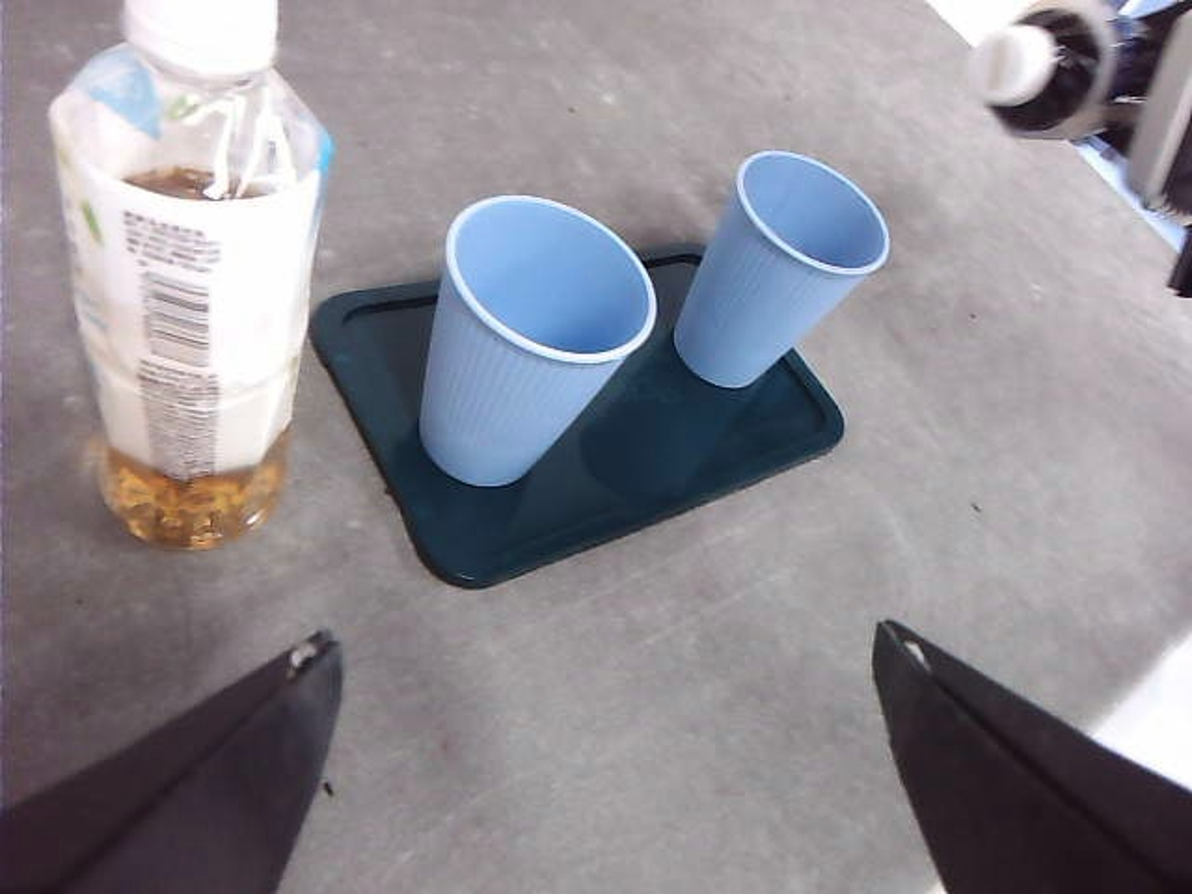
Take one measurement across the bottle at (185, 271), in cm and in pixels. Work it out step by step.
True size: about 6.2 cm
Edge pixels: (74, 287), (312, 254)
Apparent size = sqrt((312 - 74)^2 + (287 - 254)^2) = 240 px
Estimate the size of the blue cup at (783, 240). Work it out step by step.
True size: about 12.2 cm
Edge pixels: (674, 340), (849, 180)
Apparent size = sqrt((849 - 674)^2 + (340 - 180)^2) = 237 px
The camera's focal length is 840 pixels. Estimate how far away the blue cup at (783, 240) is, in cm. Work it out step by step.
Distance = focal length * true size / apparent size = 840 * 12.2 / 237 = 43.2 cm
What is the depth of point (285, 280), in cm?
22.9
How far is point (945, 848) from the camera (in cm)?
10.2
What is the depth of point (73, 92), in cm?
19.2
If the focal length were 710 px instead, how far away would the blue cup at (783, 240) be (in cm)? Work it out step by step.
Distance = focal length * true size / apparent size = 710 * 12.2 / 237 = 36.5 cm
